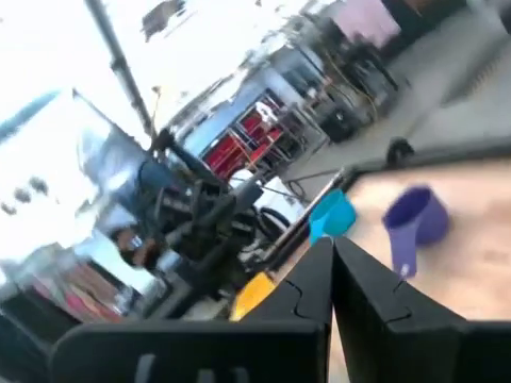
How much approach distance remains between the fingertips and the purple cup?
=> Roughly 267 mm.
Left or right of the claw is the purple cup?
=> Right.
